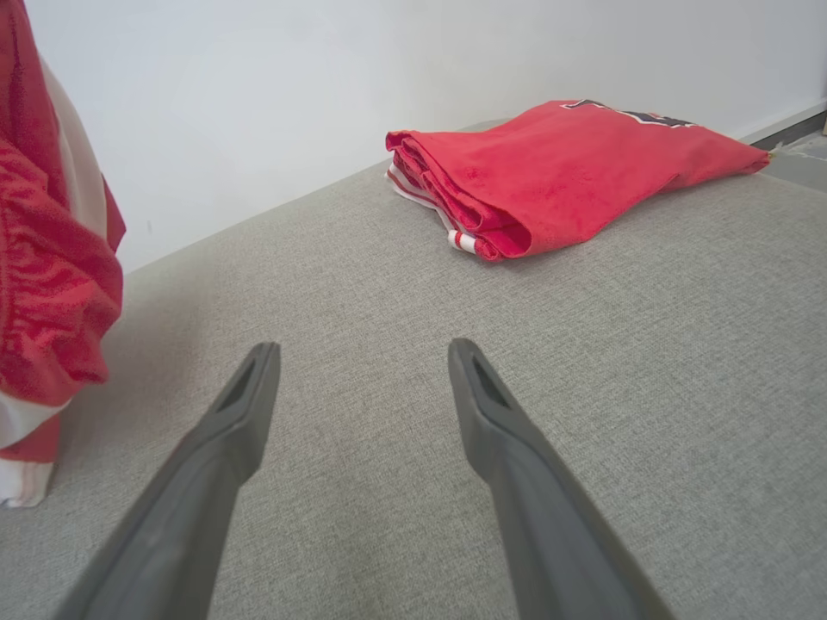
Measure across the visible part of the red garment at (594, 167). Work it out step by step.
Actual size ≈ 20.8 cm
Edges: (421, 201), (734, 140)
Size in the image = √((734 - 421)² + (201 - 140)²) = 319 px
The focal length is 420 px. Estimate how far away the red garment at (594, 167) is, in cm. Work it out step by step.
Depth = focal length × actual size / size in the image = 420 × 20.8 / 319 = 27.4 cm
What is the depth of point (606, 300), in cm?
20.6
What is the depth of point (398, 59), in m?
0.571
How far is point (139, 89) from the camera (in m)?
0.507
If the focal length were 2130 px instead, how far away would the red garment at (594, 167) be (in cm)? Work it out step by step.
Depth = focal length × actual size / size in the image = 2130 × 20.8 / 319 = 138.9 cm
